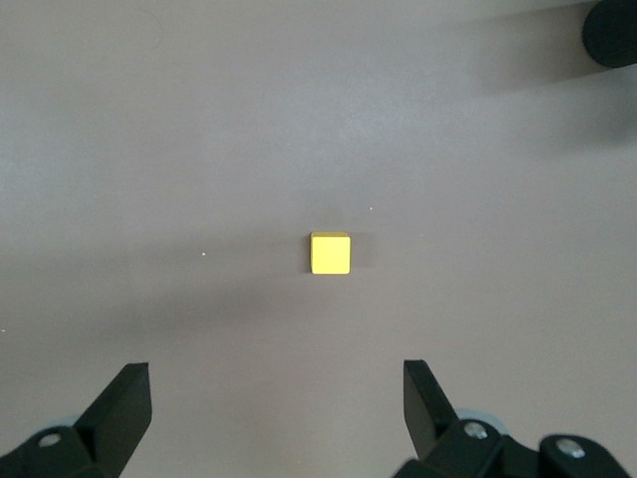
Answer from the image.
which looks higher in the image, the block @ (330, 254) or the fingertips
the block @ (330, 254)
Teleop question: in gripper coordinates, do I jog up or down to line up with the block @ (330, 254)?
down
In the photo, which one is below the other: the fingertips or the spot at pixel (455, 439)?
the spot at pixel (455, 439)
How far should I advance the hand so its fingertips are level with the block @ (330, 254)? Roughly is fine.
41cm
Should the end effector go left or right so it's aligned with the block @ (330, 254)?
right
